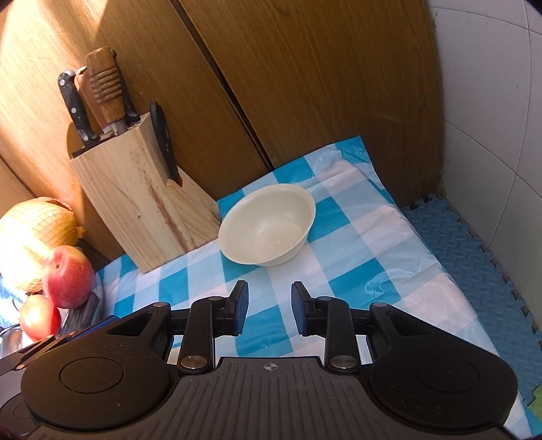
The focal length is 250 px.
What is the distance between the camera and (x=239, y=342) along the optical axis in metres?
0.241

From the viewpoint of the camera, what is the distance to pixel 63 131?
0.259 metres

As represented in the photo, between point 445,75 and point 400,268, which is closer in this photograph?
point 400,268

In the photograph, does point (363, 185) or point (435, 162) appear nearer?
point (363, 185)

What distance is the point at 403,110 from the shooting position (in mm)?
369

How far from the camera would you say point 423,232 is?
524 millimetres

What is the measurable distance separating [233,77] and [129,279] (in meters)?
0.363

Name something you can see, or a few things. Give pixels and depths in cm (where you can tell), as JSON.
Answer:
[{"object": "cream bowl", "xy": [267, 224], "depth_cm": 32.2}, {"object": "white tiled wall", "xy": [491, 101]}]

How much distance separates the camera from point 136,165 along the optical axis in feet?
0.862

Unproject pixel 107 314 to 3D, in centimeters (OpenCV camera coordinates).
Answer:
(-28.1, 14.7, 35.4)

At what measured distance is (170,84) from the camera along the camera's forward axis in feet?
0.906

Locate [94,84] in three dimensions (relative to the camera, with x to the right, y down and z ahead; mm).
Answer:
(-182, -150, 183)

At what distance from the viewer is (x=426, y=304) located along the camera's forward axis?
19.0 centimetres

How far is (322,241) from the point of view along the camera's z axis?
0.285 meters

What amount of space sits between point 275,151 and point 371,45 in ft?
0.761

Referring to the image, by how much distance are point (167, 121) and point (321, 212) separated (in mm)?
244

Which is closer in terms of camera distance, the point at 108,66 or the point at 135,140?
the point at 108,66

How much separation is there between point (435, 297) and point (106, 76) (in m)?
0.386
